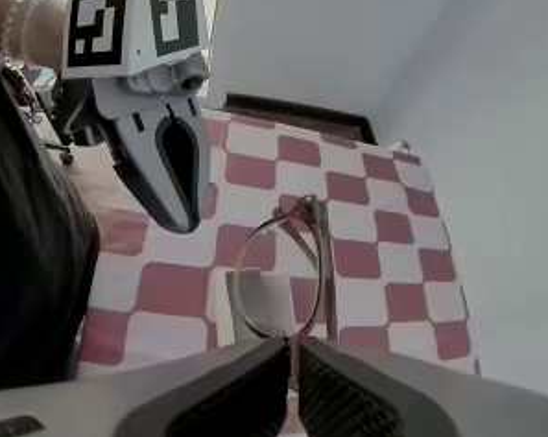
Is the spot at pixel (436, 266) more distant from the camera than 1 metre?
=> no
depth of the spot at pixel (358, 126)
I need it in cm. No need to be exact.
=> 177 centimetres
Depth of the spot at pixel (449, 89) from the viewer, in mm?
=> 1061 millimetres
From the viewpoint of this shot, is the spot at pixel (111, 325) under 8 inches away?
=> no
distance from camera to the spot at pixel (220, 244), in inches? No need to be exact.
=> 15 inches
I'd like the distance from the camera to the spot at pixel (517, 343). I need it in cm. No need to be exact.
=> 74 centimetres
